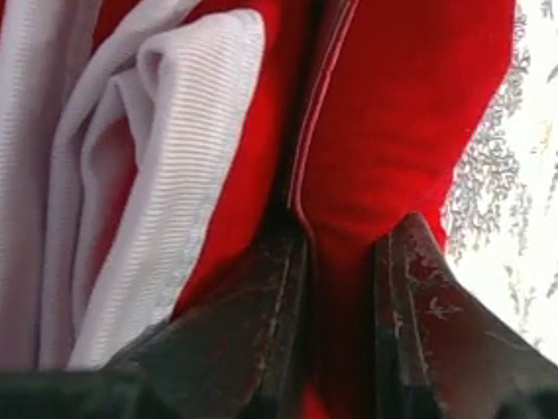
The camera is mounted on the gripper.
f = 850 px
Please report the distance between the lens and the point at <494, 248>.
239 mm.
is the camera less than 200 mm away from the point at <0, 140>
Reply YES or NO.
YES.
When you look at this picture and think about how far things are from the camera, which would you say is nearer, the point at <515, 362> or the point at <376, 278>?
The point at <515, 362>.
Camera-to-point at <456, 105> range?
126 mm.
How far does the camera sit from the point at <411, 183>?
125 mm.
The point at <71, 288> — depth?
103 mm.
